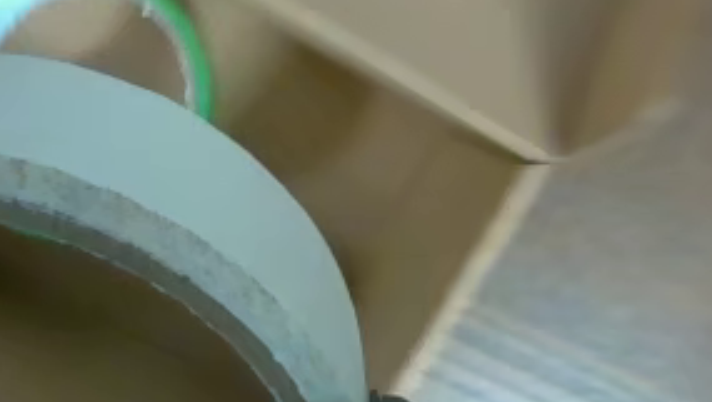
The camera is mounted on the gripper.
In this image, the depth of the spot at (398, 270) is roughly 29 centimetres.
The segment joining the spot at (121, 68) and the spot at (343, 71) has a length of 8 centimetres.
In camera coordinates, the spot at (143, 31) has a depth of 30 centimetres.
The distance of the spot at (258, 183) from the spot at (640, 3) is about 17 centimetres.
The spot at (640, 3) has a depth from the camera of 23 centimetres.
The direct distance between the spot at (33, 118) and the spot at (398, 270) works out to 22 centimetres.
In this photo, of the spot at (343, 71) and the spot at (33, 118), the one closer to the camera is the spot at (33, 118).
